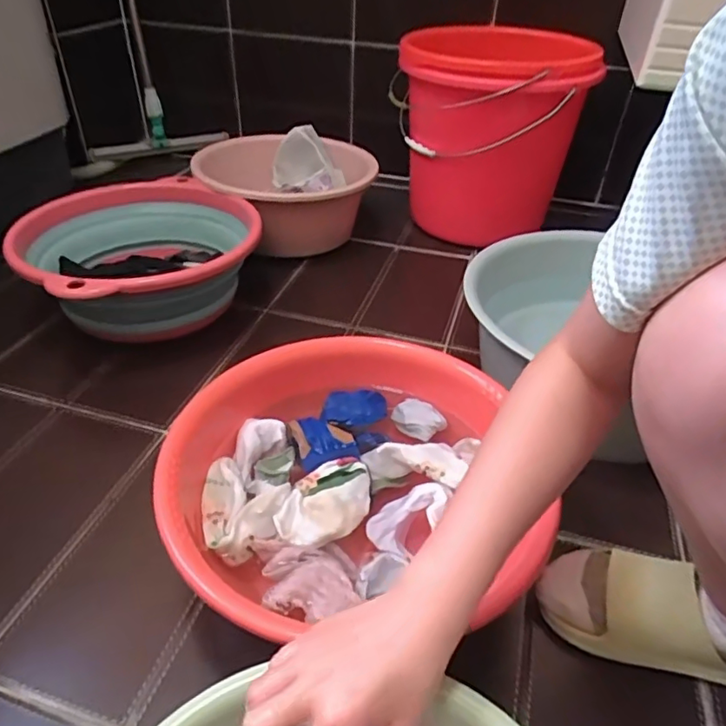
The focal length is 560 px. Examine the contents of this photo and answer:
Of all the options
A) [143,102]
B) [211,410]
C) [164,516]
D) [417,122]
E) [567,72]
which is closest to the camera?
[164,516]

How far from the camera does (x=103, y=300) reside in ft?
2.370

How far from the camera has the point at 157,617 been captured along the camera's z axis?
53.7 cm

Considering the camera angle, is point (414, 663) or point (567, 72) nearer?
point (414, 663)

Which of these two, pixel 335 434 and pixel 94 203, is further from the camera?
pixel 94 203

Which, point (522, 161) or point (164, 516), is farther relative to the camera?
point (522, 161)

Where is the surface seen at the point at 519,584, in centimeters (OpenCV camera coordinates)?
(11.8, 16.6, 42.0)

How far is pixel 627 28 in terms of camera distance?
1.037m

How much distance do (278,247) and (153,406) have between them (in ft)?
1.206

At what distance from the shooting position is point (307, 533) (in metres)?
0.509

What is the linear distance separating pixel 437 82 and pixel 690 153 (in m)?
0.777

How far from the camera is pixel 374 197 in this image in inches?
49.31

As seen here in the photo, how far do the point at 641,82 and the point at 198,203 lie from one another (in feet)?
2.315

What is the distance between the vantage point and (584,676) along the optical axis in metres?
0.531

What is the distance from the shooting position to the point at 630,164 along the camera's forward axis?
1255 millimetres

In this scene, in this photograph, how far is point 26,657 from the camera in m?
0.483

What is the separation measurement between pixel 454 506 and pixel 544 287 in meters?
0.569

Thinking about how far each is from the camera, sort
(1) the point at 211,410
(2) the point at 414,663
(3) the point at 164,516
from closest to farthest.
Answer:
(2) the point at 414,663 → (3) the point at 164,516 → (1) the point at 211,410

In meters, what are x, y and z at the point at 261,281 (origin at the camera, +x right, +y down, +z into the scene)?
(-0.189, -0.151, 1.044)

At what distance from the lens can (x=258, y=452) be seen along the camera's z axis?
0.591m

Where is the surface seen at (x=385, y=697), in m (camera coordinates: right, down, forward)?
(0.012, 0.187, 0.313)

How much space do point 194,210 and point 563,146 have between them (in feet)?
2.219

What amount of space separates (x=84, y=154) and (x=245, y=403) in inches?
39.78
